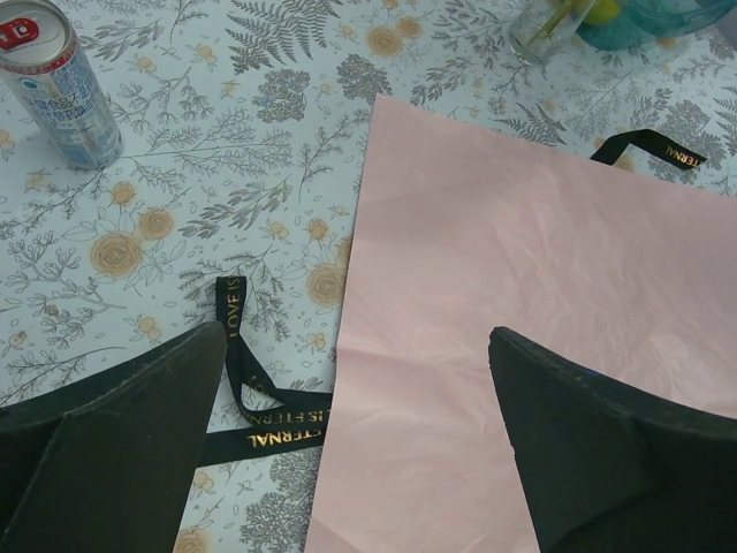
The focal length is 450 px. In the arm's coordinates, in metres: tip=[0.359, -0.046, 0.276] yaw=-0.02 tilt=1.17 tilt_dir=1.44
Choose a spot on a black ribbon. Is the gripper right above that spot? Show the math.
Black ribbon: at (295, 425)
Where the gripper would land: (281, 381)
Offset right in the image ≈ 0.011 m
Offset up in the image ≈ -0.037 m
Image right, in the arm's axes = (cos(yaw), sin(yaw)) = (cos(-0.02), sin(-0.02)) = (1.000, -0.020)
Image up, in the arm's axes = (-sin(yaw), cos(yaw)) = (0.020, 1.000)
Move = offset right × image right + offset up × image up = 0.011 × (1.000, -0.020) + (-0.037) × (0.020, 1.000) = (0.010, -0.037) m
Goal = tip + move = (0.359, -0.046) + (0.010, -0.037) = (0.369, -0.083) m
Distance to move = √(0.010² + (-0.037)²) = 0.038 m
Lined up (within 0.02 m)? 0.038 ≥ 0.02, so no
